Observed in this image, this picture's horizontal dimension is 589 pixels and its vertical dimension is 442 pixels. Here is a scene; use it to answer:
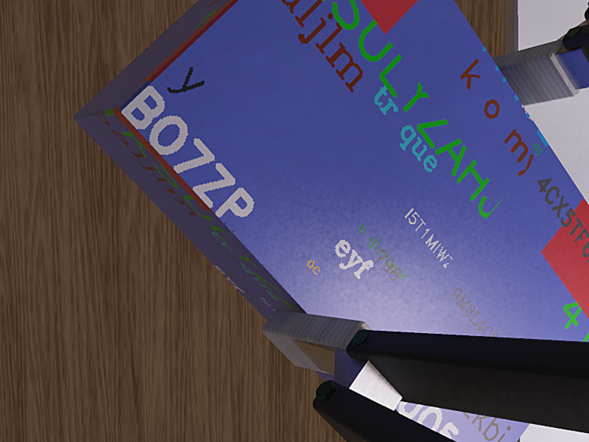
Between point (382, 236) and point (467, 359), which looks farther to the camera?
point (382, 236)

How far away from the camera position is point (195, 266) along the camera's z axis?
4.950 feet

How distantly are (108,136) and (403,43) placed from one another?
0.086 meters

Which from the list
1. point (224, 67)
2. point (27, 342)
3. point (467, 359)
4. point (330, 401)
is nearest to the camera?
point (467, 359)

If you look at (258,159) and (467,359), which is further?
(258,159)

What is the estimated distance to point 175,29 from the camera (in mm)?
227

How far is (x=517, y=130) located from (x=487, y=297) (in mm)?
52

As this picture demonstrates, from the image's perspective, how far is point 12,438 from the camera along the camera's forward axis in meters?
1.528

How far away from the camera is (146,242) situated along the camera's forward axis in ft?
4.941

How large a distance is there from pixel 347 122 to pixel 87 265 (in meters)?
1.373

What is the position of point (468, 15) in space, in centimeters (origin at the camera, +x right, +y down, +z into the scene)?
(33.7, -39.7, 148.1)

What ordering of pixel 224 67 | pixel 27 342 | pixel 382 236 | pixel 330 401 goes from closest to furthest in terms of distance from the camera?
pixel 330 401 < pixel 224 67 < pixel 382 236 < pixel 27 342

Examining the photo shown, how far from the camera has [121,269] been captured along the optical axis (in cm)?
150.9

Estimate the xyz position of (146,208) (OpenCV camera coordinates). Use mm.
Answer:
(-292, -25, 1502)

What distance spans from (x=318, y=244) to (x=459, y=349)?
6.4cm

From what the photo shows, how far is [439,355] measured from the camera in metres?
0.155

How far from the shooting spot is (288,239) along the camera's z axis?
203 mm

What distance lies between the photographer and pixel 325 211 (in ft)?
0.678

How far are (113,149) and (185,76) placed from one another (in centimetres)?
4.8

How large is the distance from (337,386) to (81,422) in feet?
4.820

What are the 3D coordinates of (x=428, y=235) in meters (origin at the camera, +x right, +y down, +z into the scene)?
(0.039, 0.004, 0.223)

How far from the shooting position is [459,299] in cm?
23.0
